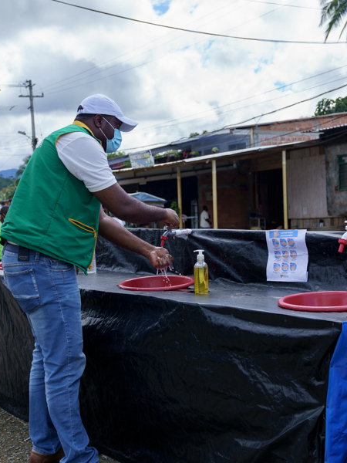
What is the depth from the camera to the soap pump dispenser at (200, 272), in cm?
266.8
